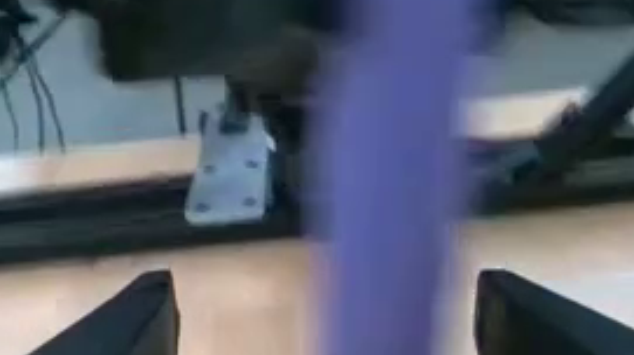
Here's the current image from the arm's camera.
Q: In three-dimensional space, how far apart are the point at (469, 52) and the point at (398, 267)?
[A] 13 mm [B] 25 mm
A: B
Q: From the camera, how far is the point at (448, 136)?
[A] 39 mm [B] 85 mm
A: B
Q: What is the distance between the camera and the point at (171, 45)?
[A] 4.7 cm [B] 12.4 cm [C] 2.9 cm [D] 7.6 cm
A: B
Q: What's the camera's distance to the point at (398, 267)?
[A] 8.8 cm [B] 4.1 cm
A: A
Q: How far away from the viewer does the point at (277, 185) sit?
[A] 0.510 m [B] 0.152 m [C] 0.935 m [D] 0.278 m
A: A
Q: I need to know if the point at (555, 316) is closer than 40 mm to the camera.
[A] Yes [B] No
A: B
